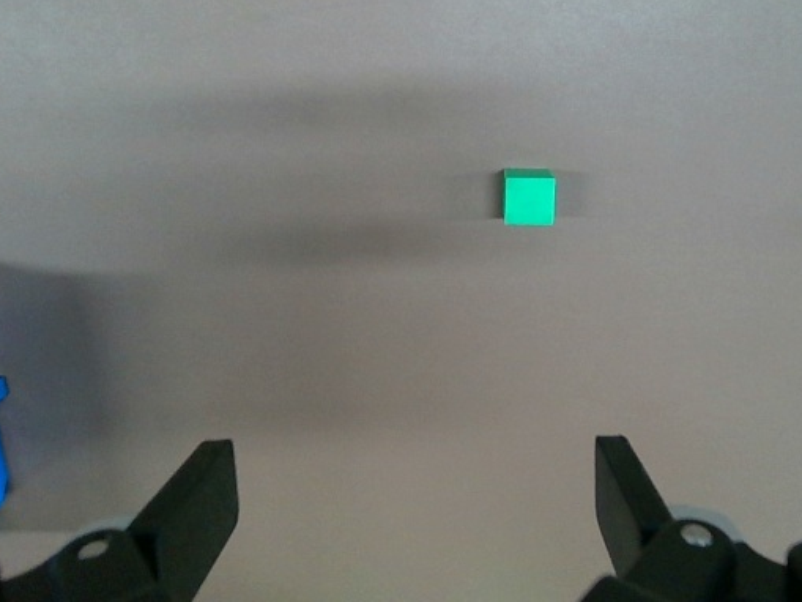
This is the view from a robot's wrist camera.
> Along the line the hand is pointing, how far ahead of the fingertips does the green cube near (528, 188) lie (metres)? Leave out the unit.
0.281
> How far must the arm move sideways so the gripper is aligned with the green cube near (528, 188) (metres)? Leave out the unit. Use signs: + is right.
+0.064
> Teleop check: in the wrist view, should I jog up or down to line up with the green cube near (528, 188), and how far (metres)? Leave out the unit. Positive means up.
+0.055
